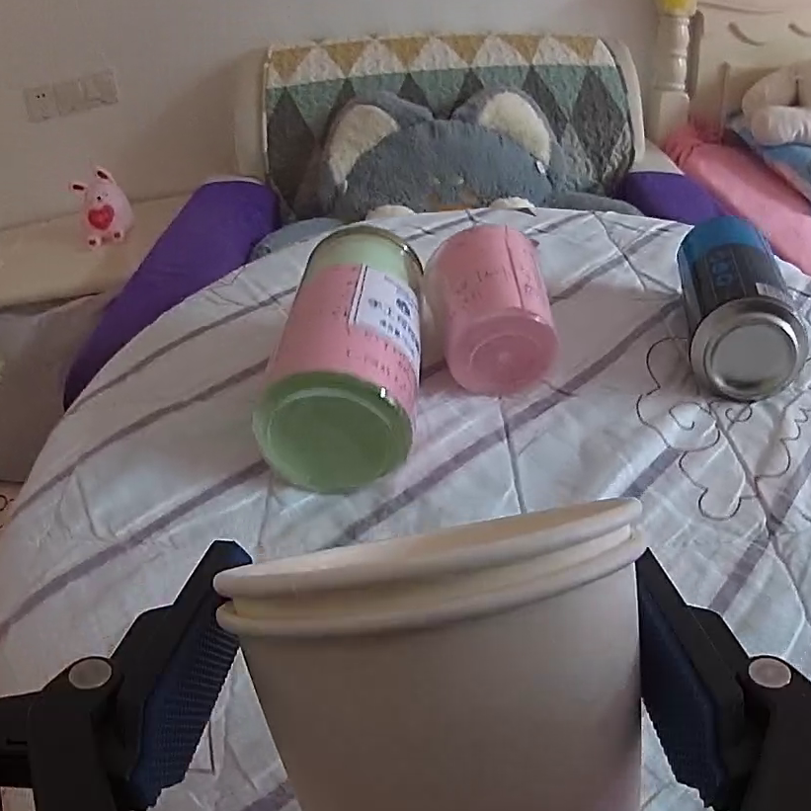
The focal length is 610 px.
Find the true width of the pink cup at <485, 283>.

approx. 2.1 in

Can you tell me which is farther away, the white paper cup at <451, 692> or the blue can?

the blue can

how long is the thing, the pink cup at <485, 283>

approx. 3.4 in

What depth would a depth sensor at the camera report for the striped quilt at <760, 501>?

approx. 9.4 in

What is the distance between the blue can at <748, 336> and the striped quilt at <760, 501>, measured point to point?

approx. 3.2 in

